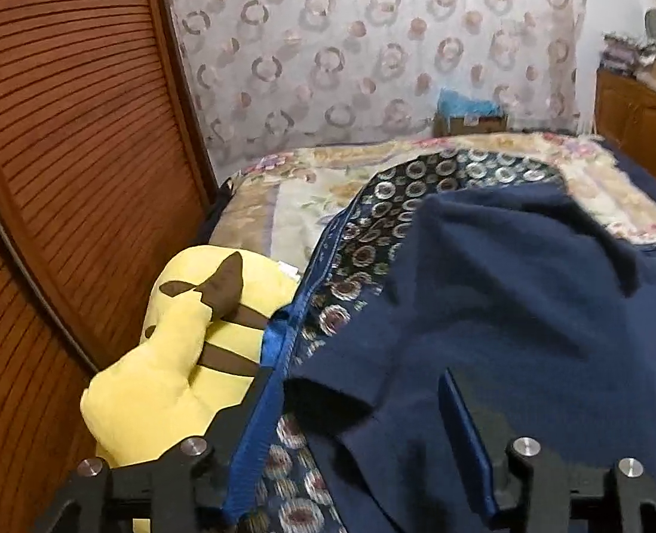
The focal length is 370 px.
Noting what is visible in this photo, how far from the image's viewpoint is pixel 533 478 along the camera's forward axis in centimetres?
5.7

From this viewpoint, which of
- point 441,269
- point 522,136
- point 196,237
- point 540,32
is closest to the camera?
point 441,269

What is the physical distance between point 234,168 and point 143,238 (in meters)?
1.438

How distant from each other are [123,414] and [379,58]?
195.6 centimetres

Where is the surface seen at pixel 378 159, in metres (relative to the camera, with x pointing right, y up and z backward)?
(0.162, 0.355, -1.186)

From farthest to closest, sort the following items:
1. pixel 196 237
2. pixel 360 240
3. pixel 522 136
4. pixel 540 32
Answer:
pixel 540 32 → pixel 522 136 → pixel 196 237 → pixel 360 240

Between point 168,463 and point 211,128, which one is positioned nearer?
point 168,463

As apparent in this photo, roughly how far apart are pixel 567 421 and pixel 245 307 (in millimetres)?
376

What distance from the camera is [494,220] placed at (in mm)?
160

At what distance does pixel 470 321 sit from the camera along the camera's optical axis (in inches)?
5.73

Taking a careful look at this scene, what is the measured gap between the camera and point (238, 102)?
1.905 meters

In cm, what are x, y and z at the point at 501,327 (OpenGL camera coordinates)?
(7.0, -2.4, -13.8)

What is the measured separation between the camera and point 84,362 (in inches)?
21.17

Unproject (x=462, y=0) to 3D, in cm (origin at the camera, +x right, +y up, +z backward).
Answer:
(66.2, 141.1, -148.2)

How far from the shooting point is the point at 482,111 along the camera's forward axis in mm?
1679

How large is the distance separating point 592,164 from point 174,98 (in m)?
1.331

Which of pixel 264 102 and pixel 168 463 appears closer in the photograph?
pixel 168 463

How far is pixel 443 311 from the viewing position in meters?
0.152

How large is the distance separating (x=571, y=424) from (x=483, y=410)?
5.7cm

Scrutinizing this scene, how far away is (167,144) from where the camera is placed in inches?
36.58

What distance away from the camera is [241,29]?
64.96 inches

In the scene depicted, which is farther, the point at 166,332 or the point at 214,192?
the point at 214,192

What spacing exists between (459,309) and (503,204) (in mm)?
63
